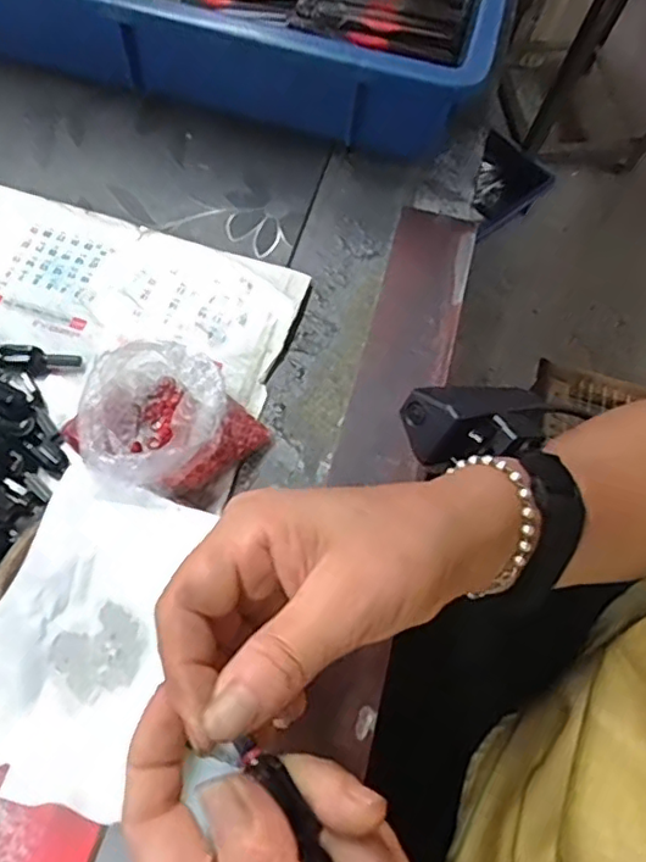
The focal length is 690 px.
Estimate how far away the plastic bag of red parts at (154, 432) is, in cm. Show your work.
Opposite edges: (103, 353), (210, 489)
Physical size ≈ 8.5 cm
Size in the image = √((210 − 103)² + (489 − 353)²) = 173 px
Distance from the camera = focal length × physical size ÷ size in the image = 690 × 8.5 ÷ 173 = 33.9 cm
